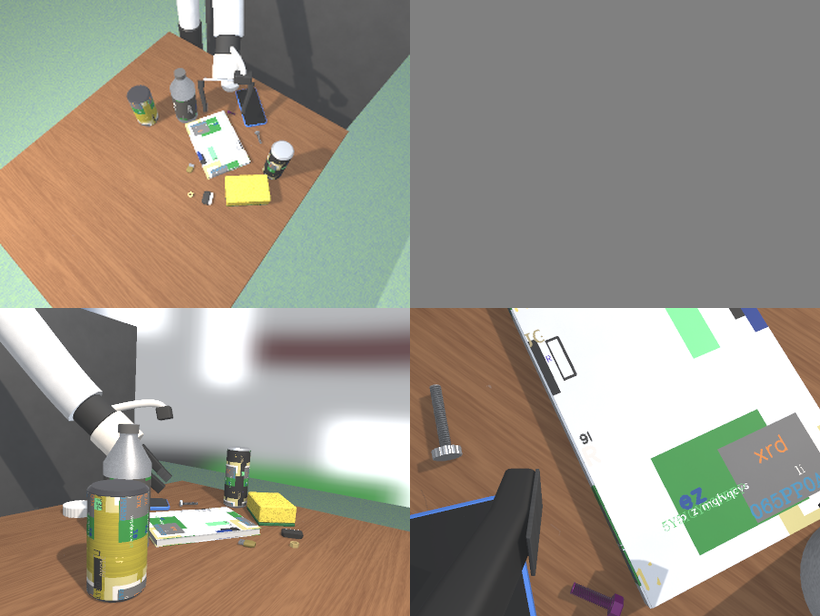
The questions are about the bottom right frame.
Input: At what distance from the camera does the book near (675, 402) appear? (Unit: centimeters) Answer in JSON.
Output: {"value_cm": 18.8}
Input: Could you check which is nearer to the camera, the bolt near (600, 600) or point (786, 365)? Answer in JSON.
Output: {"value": "bolt near (600, 600)"}
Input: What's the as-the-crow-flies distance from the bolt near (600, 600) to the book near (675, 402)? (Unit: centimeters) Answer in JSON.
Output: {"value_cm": 10.6}
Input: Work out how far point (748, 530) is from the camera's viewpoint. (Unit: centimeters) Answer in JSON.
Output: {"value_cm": 18.2}
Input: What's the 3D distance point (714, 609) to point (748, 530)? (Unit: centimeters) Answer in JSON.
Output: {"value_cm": 4.4}
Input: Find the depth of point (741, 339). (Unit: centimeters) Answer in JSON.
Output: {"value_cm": 20.0}
